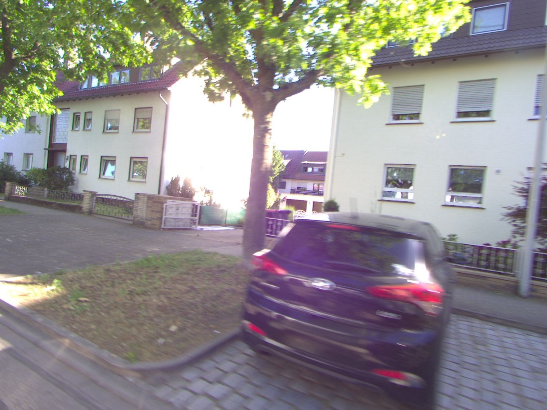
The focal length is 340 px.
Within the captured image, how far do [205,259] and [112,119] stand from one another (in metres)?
17.7

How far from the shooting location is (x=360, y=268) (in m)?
2.61

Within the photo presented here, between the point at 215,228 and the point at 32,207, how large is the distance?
818 centimetres

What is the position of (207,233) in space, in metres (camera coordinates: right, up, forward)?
(-2.44, -1.02, 12.36)

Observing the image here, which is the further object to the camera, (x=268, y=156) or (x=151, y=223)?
(x=151, y=223)

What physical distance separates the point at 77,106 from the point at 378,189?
20.7m

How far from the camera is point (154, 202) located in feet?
38.9

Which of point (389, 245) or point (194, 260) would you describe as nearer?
point (389, 245)

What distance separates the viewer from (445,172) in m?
11.9

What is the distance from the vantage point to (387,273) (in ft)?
8.15

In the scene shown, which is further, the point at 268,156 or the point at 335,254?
the point at 268,156

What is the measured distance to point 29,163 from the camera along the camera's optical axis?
25.5 metres

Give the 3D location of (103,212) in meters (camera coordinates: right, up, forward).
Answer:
(-8.21, -0.35, 15.94)

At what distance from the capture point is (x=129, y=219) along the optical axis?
44.2ft

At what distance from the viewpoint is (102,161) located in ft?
69.9

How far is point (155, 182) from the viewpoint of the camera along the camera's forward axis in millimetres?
18850

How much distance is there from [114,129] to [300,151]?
45.8 meters

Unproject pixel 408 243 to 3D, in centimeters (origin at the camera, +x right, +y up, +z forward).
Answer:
(108, -30, 276)

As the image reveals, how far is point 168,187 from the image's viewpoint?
1860 centimetres

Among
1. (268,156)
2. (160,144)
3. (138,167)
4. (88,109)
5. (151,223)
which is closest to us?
(268,156)

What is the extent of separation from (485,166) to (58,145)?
26.0 meters

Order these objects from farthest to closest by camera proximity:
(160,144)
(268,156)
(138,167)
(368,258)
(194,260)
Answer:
(138,167), (160,144), (194,260), (268,156), (368,258)

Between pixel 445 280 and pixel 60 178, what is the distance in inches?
975
